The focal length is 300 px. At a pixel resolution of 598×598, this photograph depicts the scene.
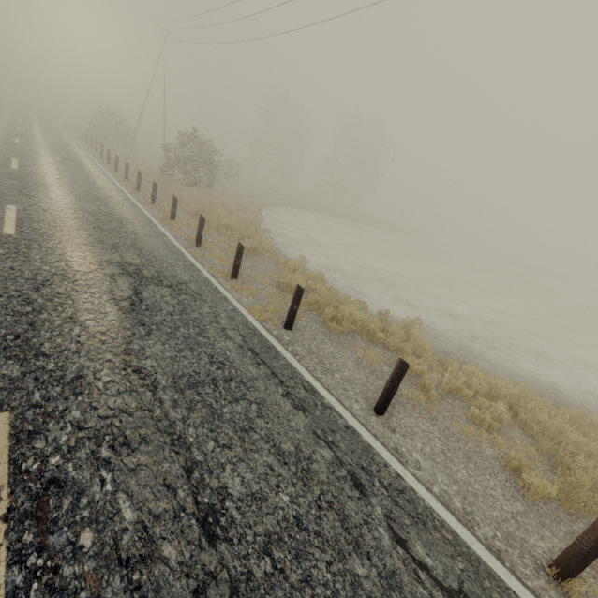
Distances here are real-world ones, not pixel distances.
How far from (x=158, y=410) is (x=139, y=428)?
0.99 ft

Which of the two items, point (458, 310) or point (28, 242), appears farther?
point (458, 310)

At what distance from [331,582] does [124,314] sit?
173 inches

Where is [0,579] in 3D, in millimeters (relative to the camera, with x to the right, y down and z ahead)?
(-1859, 1746, 1868)

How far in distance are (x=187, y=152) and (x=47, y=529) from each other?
2109 centimetres

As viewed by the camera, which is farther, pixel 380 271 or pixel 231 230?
pixel 380 271

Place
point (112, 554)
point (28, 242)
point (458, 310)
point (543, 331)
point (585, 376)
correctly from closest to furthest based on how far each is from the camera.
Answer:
point (112, 554)
point (28, 242)
point (585, 376)
point (458, 310)
point (543, 331)

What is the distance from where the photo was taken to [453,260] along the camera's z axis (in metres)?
33.3

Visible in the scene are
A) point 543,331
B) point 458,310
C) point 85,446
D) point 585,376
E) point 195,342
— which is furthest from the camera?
point 543,331

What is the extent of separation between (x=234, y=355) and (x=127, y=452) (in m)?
2.10

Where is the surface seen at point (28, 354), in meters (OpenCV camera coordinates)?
(-3.16, 0.65, 3.51)

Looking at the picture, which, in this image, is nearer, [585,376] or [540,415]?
[540,415]

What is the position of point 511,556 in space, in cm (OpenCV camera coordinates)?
(232, 280, 327)

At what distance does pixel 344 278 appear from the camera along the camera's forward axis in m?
12.7

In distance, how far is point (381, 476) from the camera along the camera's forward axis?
11.6ft

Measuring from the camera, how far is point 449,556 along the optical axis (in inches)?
115

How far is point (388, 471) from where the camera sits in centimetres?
364

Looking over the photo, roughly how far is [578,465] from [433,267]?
2108 centimetres

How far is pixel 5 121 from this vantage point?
22660 millimetres

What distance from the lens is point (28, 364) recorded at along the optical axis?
11.1 ft

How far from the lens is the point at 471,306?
1562 cm
